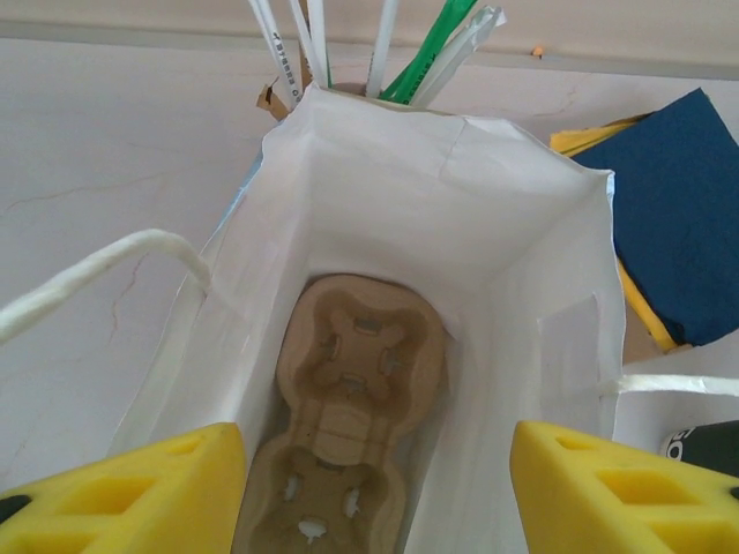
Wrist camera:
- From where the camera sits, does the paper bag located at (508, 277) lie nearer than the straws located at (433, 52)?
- yes
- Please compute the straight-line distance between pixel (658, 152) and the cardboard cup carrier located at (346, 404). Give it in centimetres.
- 37.8 cm
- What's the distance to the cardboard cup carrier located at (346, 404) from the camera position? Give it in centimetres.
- 31.3 cm
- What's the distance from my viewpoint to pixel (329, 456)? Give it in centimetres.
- 30.4 cm
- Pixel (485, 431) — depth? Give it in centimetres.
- 24.0 cm
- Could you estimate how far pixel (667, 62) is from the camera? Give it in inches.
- 22.7 in
